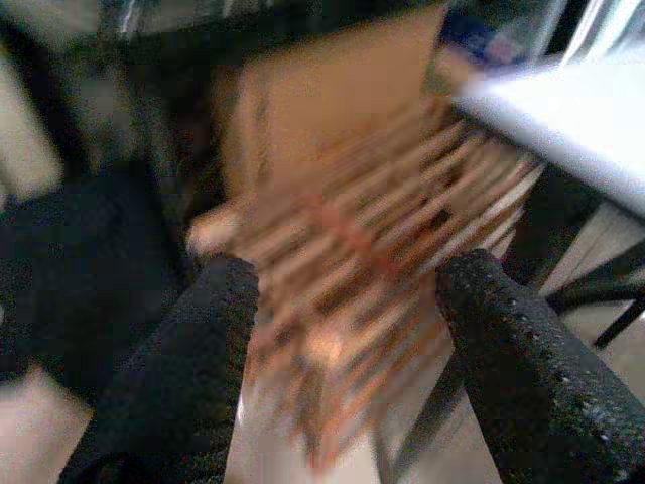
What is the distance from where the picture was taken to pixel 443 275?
0.338 feet

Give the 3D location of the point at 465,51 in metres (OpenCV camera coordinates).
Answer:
(0.302, -0.395, 0.860)

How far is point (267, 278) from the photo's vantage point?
42.8 cm

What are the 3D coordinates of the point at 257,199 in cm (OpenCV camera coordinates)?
(-8.4, -4.9, 52.0)

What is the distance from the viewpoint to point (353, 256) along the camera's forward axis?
0.43 meters

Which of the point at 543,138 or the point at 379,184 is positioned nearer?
the point at 543,138

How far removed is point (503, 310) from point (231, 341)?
0.05 metres

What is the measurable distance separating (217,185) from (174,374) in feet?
1.57

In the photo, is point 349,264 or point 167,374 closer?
point 167,374

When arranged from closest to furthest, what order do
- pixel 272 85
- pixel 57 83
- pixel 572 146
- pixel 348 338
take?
pixel 572 146 → pixel 348 338 → pixel 272 85 → pixel 57 83

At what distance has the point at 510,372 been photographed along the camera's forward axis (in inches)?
2.76

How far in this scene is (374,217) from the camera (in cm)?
49.6

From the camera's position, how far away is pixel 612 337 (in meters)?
0.85

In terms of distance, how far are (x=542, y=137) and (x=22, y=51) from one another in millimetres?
1033

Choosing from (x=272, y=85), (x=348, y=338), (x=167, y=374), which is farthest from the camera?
(x=272, y=85)

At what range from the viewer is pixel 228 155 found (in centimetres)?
51.4

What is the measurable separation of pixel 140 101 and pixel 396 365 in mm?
471

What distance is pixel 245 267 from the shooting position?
9.9 centimetres

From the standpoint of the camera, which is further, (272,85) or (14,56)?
(14,56)

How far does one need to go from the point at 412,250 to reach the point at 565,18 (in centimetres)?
113.4

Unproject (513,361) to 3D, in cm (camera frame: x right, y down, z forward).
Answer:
(3.3, 2.1, 7.0)

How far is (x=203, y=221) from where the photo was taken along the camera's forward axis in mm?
482

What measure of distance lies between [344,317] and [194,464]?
0.32 metres
